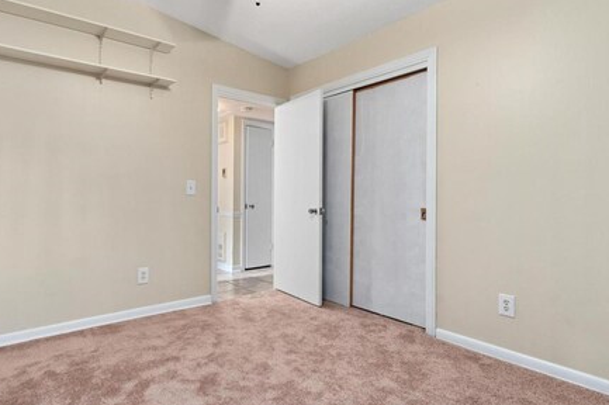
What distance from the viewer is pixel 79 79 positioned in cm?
271

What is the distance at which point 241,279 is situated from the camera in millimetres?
4698

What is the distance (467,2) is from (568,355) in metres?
2.21

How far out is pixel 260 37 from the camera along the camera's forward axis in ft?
11.3

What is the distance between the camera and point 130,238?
2.97 meters

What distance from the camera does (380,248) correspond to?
3.27 m

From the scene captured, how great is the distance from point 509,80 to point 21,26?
10.4ft

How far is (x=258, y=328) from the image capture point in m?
2.88

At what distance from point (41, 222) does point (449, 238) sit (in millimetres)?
2839

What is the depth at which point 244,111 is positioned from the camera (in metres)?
5.00

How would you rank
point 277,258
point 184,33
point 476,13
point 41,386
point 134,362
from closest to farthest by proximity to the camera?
point 41,386, point 134,362, point 476,13, point 184,33, point 277,258

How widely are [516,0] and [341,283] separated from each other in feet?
8.05

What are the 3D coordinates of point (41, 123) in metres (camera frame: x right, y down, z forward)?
(-1.84, -0.55, 2.54)

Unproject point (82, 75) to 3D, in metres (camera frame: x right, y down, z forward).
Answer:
(-1.65, -0.94, 2.72)

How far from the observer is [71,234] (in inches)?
106

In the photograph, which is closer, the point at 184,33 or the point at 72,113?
the point at 72,113

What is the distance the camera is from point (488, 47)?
8.37ft

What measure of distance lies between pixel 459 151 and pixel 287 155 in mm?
1691

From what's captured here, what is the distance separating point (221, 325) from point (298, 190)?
1.47 m

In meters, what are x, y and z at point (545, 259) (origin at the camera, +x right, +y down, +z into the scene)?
(1.34, 0.32, 2.30)

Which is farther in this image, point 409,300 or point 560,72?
point 409,300

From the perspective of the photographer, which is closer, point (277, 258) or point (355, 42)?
point (355, 42)

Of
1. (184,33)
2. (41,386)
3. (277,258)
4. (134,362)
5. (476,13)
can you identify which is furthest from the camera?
(277,258)
